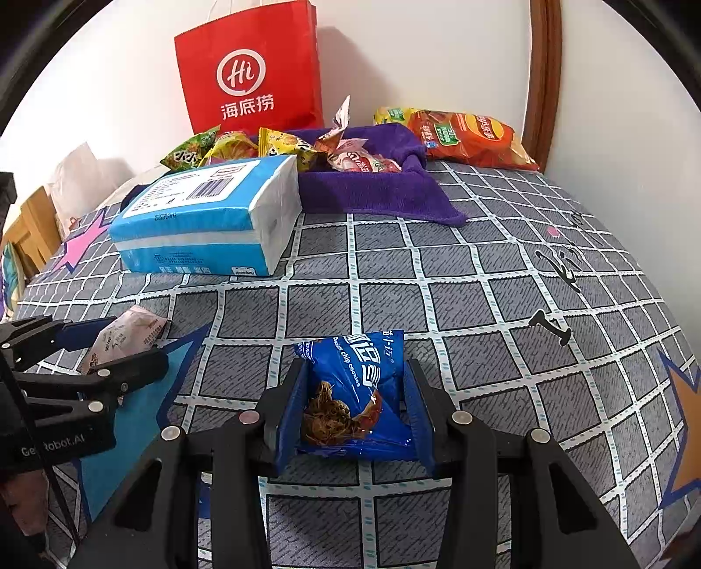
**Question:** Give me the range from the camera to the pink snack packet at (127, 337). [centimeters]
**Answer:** 12.2 centimeters

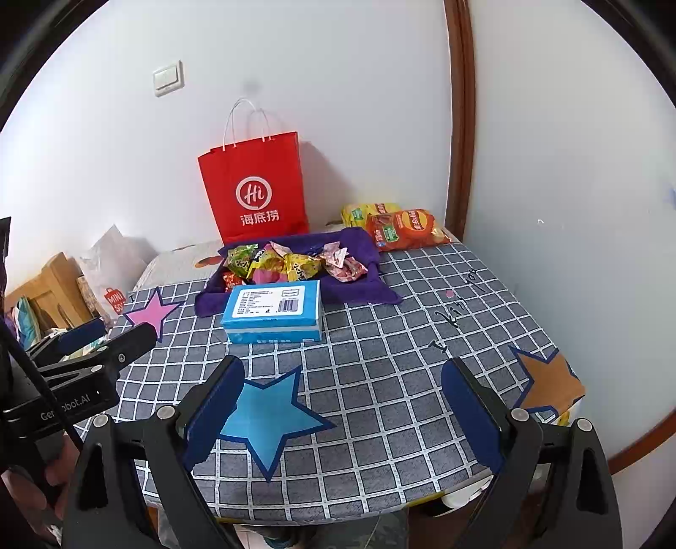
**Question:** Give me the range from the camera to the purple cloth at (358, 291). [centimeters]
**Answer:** 46.2 centimeters

